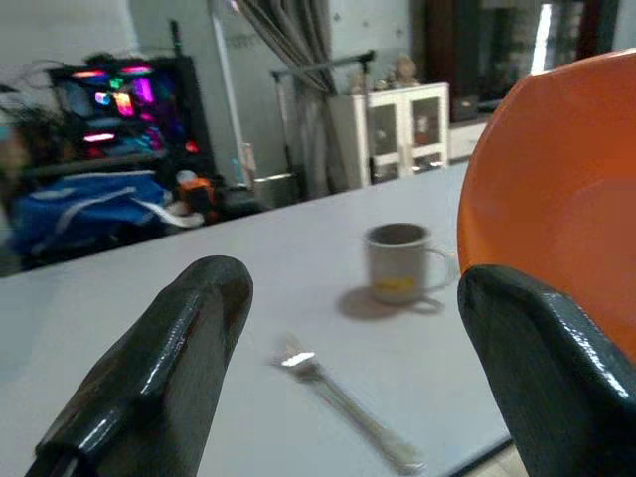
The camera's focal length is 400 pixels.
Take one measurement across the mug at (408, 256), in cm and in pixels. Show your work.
Actual size ≈ 9.8 cm
Endpoints: (404, 223), (415, 301)
Size in the image = √((415 - 404)² + (301 - 223)²) = 79 px
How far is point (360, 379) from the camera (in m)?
0.354
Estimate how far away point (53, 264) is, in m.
0.835
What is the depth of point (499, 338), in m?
0.084
